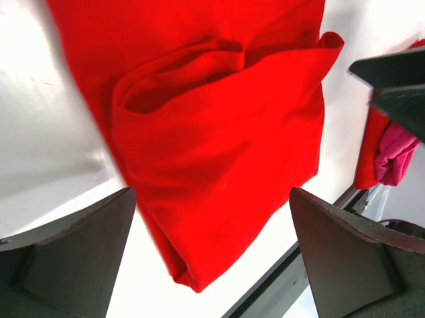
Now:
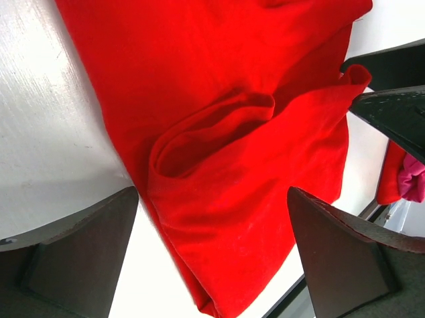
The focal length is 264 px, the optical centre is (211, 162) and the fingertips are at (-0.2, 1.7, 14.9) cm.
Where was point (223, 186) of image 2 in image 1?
[193, 138]
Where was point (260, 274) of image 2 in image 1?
[235, 242]
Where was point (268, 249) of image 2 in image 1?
[244, 216]
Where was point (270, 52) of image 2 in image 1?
[243, 6]
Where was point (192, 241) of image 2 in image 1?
[161, 195]
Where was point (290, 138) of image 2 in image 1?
[265, 98]
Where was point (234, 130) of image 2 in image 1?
[205, 78]
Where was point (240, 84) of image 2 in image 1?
[212, 33]
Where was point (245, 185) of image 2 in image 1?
[217, 141]
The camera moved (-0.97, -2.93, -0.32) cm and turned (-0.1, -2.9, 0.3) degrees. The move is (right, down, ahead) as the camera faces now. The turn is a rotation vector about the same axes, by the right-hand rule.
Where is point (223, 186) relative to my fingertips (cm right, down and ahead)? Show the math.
Same point in image 1: (193, 138)
Lens distortion: small
Without the rotation = (193, 138) rotated by (0.1, 2.9, -0.3) degrees = (206, 138)
Shift in y = 138 - 186 = -48 px
Pixels from centre = 138 - 162 = -24 px
Depth = (focal length * move down - pixels from centre * move ahead) / shift = (264 * (-2.93) - (-24) * (-0.32)) / (-48) = (-773.52 - 7.68) / (-48) = -781.2 / (-48) = 16.3 cm
Right of the camera = (x - centre x) * depth / focal length = (223 - 211) * 16.3 / 264 = 0.7 cm
Down from the camera = (y - centre y) * depth / focal length = (186 - 162) * 16.3 / 264 = 1.5 cm
From the fingertips = (right, down, depth) - fingertips = (0.7, 1.5, 16.3) - (-0.2, 1.7, 14.9) = (0.9, -0.2, 1.4) cm
Between the fingers? maybe
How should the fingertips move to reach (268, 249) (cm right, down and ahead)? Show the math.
Same point in image 1: (244, 216)
Lens distortion: small
Without the rotation = (244, 216) rotated by (0.1, 2.9, -0.3) degrees = (258, 216)
Shift in y = 216 - 249 = -33 px
Pixels from centre = 216 - 162 = 54 px
Depth = (focal length * move down - pixels from centre * move ahead) / shift = (264 * (-2.93) - 54 * (-0.32)) / (-33) = (-773.52 - (-17.28)) / (-33) = -756.24 / (-33) = 22.9 cm
Right of the camera = (x - centre x) * depth / focal length = (268 - 211) * 22.9 / 264 = 4.9 cm
Down from the camera = (y - centre y) * depth / focal length = (249 - 162) * 22.9 / 264 = 7.5 cm
From the fingertips = (right, down, depth) - fingertips = (4.9, 7.5, 22.9) - (-0.2, 1.7, 14.9) = (5.1, 5.8, 8.0) cm
Between the fingers? no
